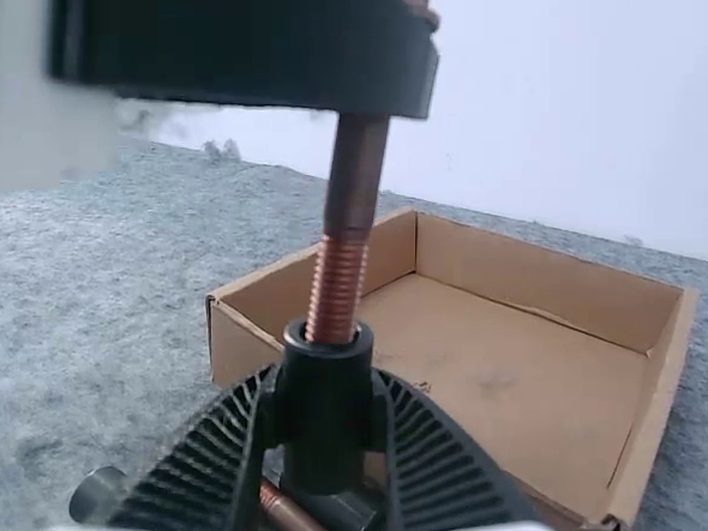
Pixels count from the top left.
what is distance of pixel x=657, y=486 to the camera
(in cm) Looks like 19.5 cm.
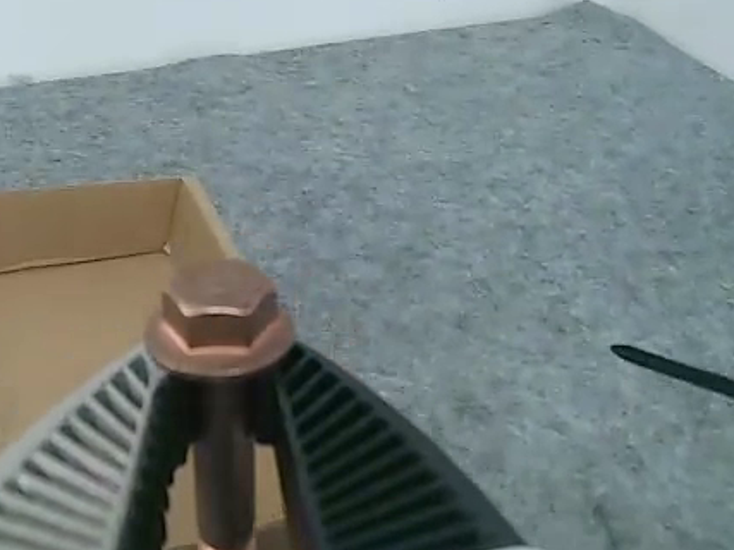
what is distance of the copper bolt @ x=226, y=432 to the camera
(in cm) Looks like 11.4 cm.
